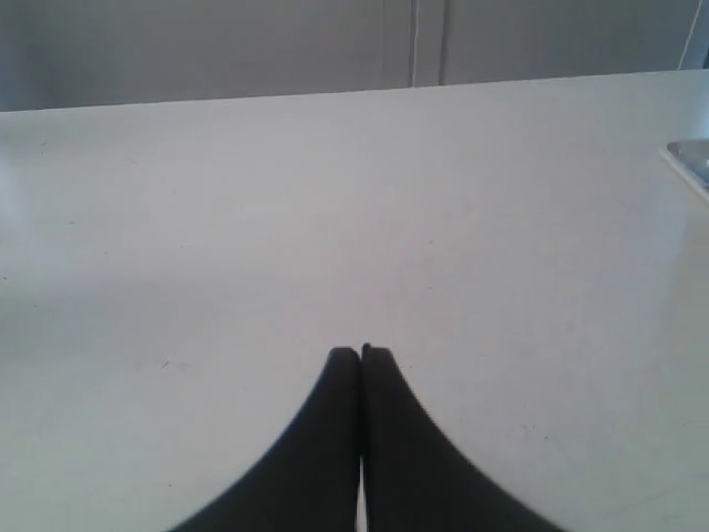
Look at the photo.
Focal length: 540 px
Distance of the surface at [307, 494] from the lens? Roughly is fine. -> 7cm
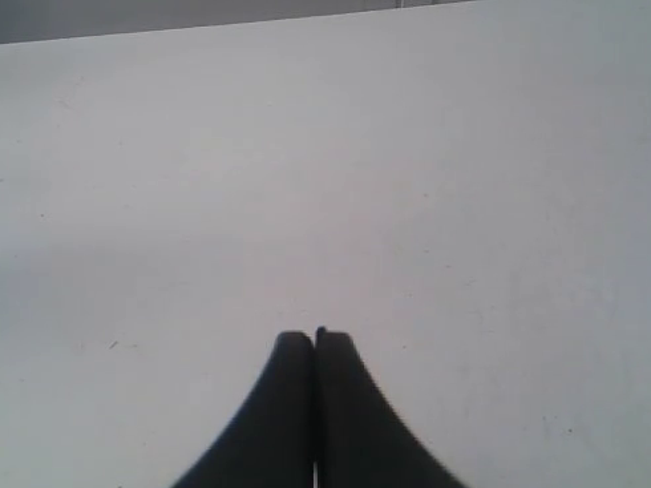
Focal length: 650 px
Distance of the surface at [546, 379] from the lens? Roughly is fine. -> 31cm
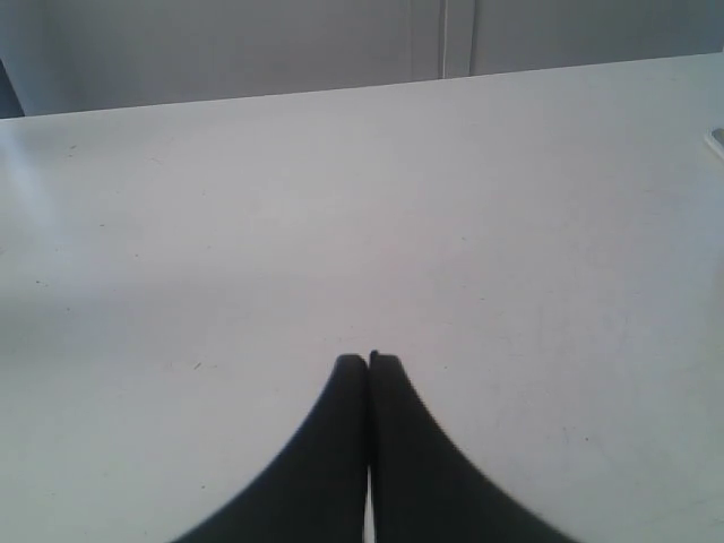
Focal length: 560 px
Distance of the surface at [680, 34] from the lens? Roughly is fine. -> 106cm
